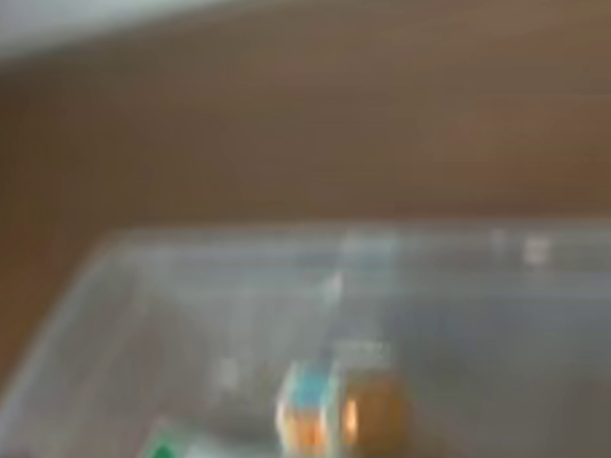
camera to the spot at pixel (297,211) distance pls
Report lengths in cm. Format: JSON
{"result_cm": 58.3}
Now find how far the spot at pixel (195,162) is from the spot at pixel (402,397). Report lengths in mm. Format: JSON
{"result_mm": 327}
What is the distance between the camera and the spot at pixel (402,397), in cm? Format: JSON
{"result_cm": 42.0}
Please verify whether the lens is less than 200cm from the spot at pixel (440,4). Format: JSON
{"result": true}
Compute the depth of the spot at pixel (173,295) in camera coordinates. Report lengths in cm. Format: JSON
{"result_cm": 48.2}
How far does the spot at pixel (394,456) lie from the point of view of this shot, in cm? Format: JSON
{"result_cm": 41.3}
